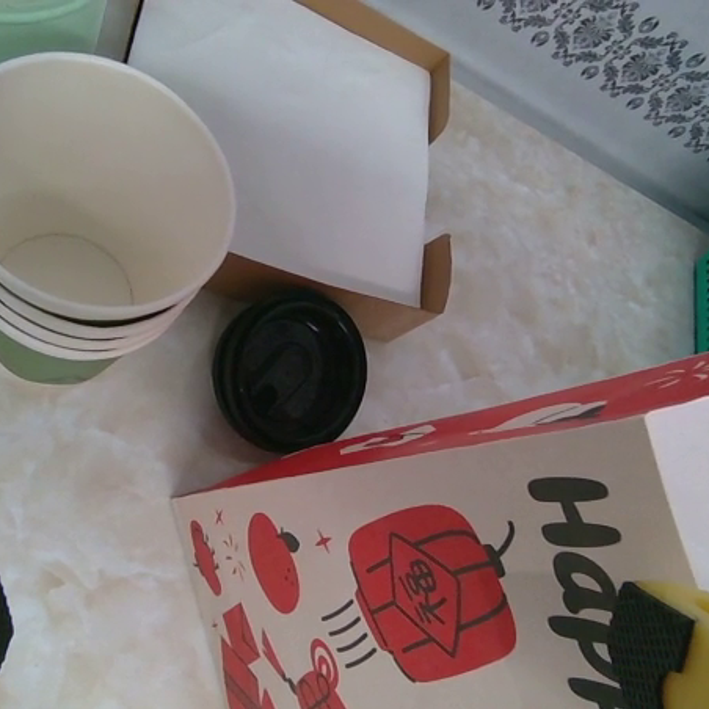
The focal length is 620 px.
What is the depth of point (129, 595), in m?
0.31
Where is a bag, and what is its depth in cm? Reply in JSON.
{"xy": [443, 582], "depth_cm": 15.6}
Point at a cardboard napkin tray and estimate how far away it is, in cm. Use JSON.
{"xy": [316, 140], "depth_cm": 38.6}
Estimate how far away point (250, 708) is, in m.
0.28
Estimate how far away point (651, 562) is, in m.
0.11
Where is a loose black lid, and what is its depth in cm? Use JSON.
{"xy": [289, 369], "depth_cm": 35.6}
